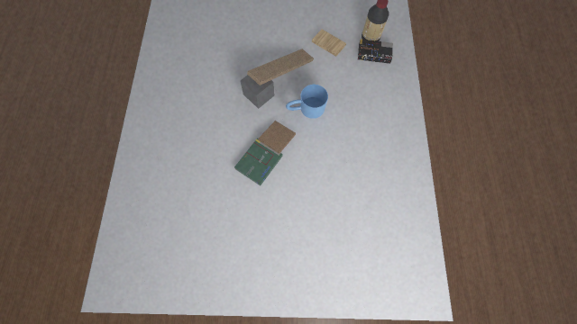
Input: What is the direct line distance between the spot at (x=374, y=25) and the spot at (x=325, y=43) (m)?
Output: 0.150
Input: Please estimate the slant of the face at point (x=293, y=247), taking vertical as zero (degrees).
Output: 90
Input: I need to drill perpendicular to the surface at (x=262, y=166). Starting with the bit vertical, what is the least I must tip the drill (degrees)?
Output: 0
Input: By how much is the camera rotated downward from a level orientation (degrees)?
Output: 69
